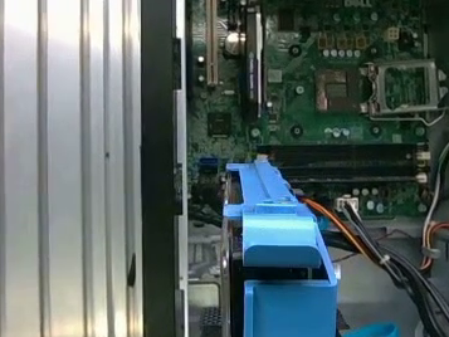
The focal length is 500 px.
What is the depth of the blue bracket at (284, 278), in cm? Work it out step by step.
True size ≈ 2.0 cm
Edge pixels: (244, 283), (334, 274)
Apparent size = √((334 − 244)² + (283 − 274)²) = 90 px
Distance from the camera = focal length × true size ÷ apparent size = 500 × 2.0 ÷ 90 = 11.1 cm
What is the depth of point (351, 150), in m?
0.46
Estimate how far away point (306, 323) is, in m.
0.11
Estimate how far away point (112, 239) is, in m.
0.47
